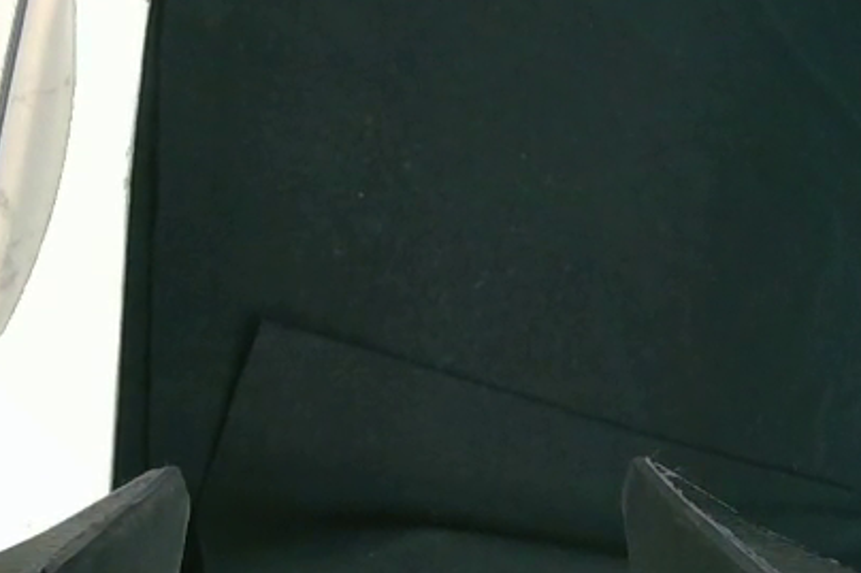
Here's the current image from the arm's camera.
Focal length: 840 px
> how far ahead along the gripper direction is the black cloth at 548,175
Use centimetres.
Around 22.7 cm to go.
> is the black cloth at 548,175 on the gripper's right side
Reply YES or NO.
YES.
